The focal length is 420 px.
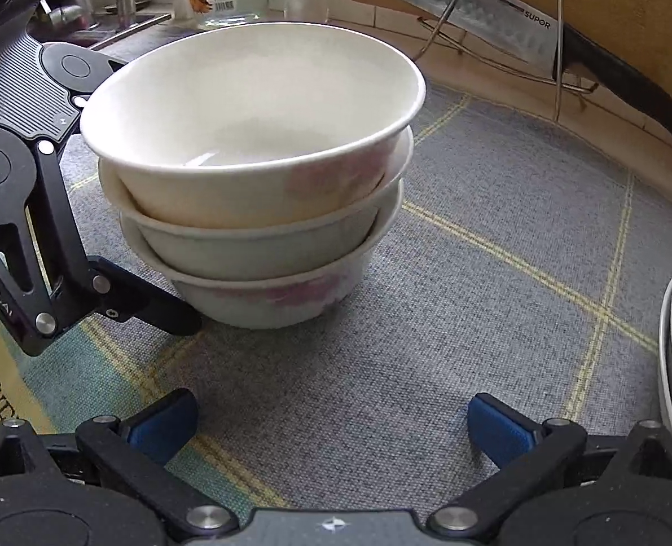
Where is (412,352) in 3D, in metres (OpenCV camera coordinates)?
(0.030, 0.031, 0.164)

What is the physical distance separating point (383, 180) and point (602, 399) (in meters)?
0.132

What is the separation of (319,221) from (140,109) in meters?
0.089

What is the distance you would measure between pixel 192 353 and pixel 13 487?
0.114m

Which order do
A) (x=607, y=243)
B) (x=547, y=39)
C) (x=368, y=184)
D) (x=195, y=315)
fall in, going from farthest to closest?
(x=547, y=39), (x=607, y=243), (x=195, y=315), (x=368, y=184)

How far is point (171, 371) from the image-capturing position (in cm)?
15.6

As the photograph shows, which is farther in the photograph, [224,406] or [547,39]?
[547,39]

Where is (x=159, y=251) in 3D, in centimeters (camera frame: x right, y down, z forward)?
(-5.4, -0.7, 12.0)

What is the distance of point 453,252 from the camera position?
0.200 metres

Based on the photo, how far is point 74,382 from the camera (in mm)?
150

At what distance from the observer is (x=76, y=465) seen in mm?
74

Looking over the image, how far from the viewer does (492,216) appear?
219 millimetres

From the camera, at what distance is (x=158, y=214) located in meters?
0.105

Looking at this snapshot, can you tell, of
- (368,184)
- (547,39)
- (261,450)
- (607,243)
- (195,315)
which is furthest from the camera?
(547,39)

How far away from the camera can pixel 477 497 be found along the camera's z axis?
0.060m

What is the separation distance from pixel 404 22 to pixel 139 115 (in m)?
0.389

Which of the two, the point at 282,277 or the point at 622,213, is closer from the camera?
the point at 282,277

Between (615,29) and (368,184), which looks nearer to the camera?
(368,184)

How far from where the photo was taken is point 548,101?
0.325 m

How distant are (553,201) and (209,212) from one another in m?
0.213

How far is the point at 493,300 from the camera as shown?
0.181 metres

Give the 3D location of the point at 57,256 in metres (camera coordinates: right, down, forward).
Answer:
(-0.097, -0.007, 0.124)

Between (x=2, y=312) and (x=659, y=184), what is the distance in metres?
0.406
